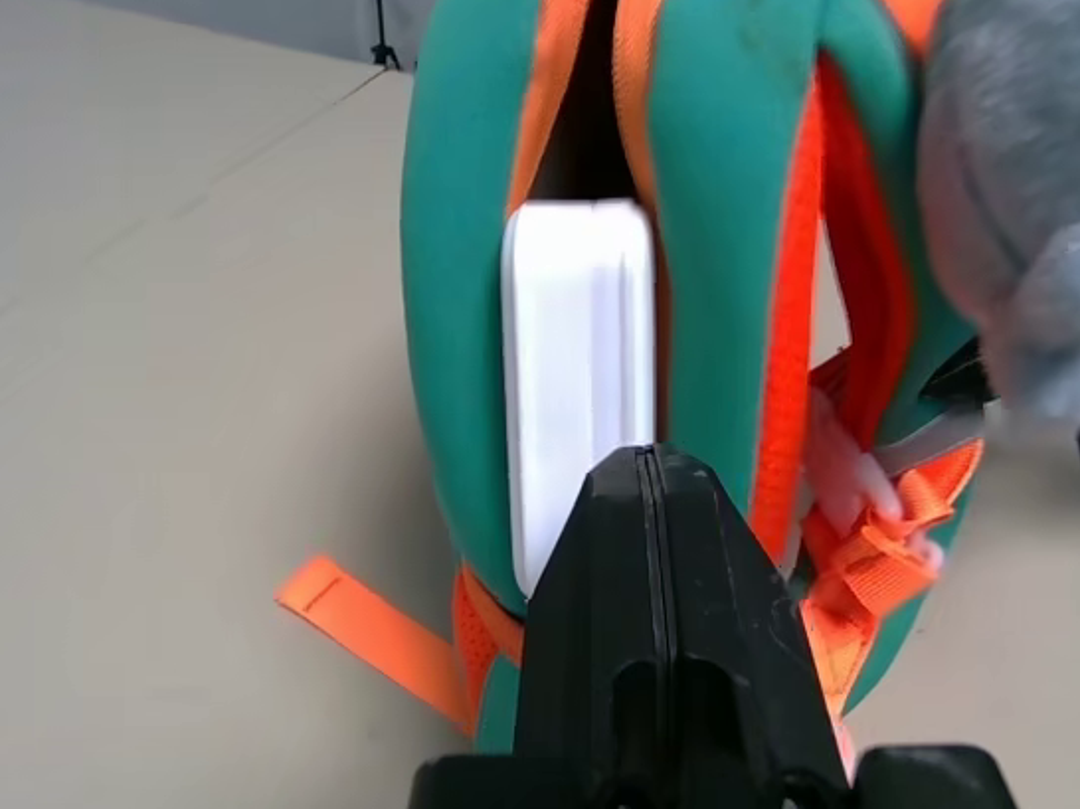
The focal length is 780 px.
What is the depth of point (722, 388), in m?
0.151
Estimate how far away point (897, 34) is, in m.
0.140
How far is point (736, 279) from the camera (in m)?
0.142
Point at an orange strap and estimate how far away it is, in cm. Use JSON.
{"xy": [319, 594], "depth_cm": 30.0}
